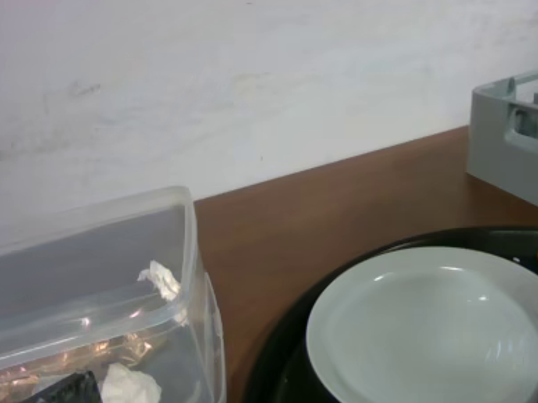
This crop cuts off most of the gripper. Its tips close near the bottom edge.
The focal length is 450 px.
Distance between end-effector fingertips and the white tissue at column 132, row 391 in millimetres? No need to be exact.
238 mm
At what distance from the camera does the white plate at column 441, row 325 appear in millimetres? No need to be exact.
346 mm
need to line the fingers up with the white plate at column 441, row 325, which way, left or right?
right
